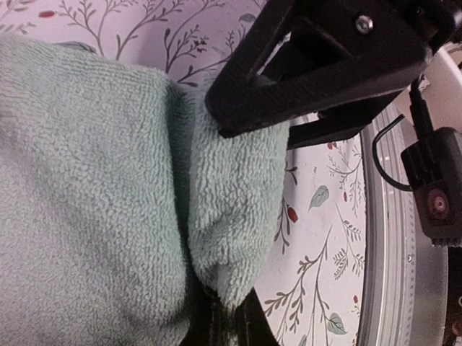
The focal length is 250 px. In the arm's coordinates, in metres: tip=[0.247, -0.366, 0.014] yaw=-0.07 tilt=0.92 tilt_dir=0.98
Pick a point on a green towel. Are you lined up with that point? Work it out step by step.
Green towel: pixel (128, 203)
Spot straight below the gripper: (213, 289)
Error right in the picture ≈ -0.043 m
Error up in the picture ≈ 0.035 m
Picture right, in the arm's axes = (cos(yaw), sin(yaw)) = (cos(-0.07), sin(-0.07)) = (0.998, -0.070)
Picture up, in the arm's axes = (-sin(yaw), cos(yaw)) = (0.070, 0.998)
Move = error right · picture right + error up · picture up = -0.043 · (0.998, -0.070) + 0.035 · (0.070, 0.998) = (-0.040, 0.038) m
Goal = tip + move = (0.247, -0.366) + (-0.040, 0.038) = (0.207, -0.328) m
Distance to move = √((-0.040)² + 0.038²) = 0.055 m
Lined up (within 0.02 m)? 0.055 ≥ 0.02, so no
